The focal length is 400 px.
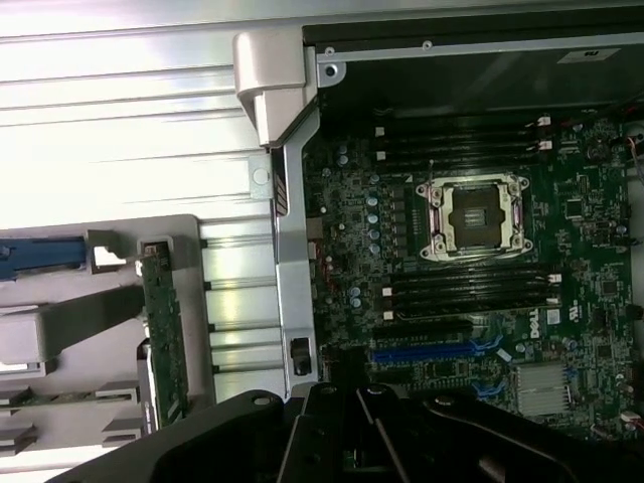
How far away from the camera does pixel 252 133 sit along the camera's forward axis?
0.367 metres

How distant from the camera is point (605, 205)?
357mm

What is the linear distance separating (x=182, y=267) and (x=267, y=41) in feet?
0.737

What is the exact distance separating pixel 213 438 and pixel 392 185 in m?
0.296

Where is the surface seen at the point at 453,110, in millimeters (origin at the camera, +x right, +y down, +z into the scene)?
(115, -118, 342)

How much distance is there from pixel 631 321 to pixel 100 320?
459 millimetres

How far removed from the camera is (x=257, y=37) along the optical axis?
0.200 m

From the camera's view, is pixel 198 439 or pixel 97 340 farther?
pixel 97 340

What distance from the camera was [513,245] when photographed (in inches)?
13.91

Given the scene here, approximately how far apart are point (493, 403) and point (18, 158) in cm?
49.7

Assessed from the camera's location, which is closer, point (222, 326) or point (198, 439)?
point (198, 439)

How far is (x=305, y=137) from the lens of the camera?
0.713 feet

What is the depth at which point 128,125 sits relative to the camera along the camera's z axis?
1.203 feet

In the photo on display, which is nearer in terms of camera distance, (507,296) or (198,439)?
(198,439)

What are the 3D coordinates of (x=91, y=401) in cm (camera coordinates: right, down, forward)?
(-20.1, 13.6, 34.2)

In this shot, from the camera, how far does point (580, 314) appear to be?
36.0 cm

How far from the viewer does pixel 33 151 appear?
1.207 feet
